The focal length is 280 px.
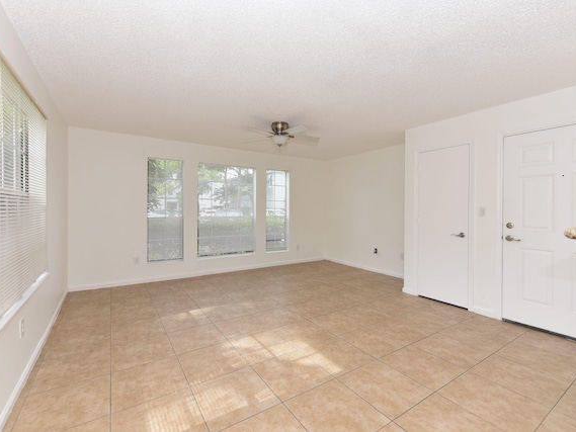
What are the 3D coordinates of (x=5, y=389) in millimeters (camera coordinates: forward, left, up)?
(1643, 1698, -1039)

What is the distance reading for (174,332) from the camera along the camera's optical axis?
2826 millimetres

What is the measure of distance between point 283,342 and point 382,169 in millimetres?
3965

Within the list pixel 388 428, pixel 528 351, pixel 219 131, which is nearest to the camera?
pixel 388 428

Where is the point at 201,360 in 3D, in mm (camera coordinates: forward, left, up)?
(2321, 718, -1203)

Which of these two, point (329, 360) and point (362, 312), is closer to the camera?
point (329, 360)

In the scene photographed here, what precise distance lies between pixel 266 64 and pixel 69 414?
2792 millimetres

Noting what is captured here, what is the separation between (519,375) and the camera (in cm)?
218

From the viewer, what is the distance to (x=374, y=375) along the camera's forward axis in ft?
7.04

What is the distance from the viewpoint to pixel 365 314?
339 cm

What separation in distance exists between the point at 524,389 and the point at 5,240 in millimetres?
3610

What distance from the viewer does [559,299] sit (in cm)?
286

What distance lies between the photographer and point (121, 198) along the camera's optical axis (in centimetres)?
444

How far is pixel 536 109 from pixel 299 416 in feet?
11.9

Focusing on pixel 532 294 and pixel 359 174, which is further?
pixel 359 174

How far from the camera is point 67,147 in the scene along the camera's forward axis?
4.00 meters

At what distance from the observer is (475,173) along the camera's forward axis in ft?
11.3

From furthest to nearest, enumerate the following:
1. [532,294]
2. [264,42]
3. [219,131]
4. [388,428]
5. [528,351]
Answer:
[219,131] → [532,294] → [528,351] → [264,42] → [388,428]

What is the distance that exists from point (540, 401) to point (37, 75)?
4.59 metres

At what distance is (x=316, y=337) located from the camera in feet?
9.07

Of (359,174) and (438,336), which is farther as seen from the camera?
(359,174)

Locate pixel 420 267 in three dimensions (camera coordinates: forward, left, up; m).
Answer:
(4.06, -1.88, -0.73)

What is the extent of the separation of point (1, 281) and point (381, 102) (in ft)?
11.6
